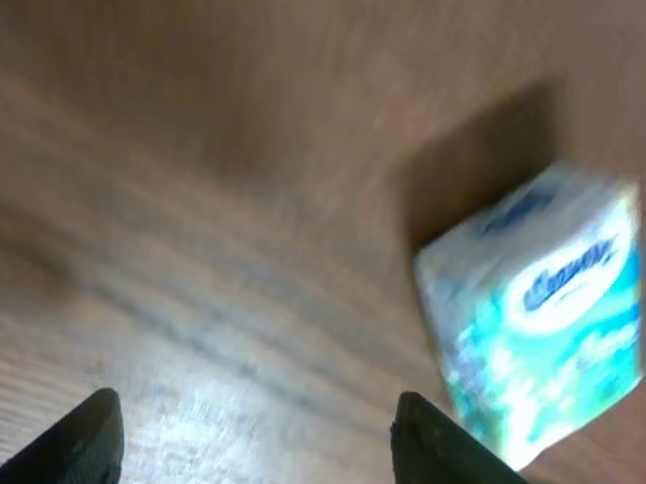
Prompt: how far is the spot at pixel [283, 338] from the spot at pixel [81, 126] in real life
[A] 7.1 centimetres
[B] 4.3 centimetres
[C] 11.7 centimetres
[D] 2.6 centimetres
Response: [A]

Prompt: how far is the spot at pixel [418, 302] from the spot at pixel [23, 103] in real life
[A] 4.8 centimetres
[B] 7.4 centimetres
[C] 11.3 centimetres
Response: [C]

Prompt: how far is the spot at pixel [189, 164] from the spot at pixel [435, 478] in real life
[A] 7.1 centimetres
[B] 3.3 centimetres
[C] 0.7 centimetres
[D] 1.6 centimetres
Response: [A]

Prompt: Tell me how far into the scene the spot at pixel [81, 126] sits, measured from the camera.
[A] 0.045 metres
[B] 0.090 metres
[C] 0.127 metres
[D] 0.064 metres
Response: [B]

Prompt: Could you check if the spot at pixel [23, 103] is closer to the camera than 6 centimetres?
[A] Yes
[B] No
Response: [B]

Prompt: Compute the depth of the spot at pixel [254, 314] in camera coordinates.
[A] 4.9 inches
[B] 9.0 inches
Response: [A]

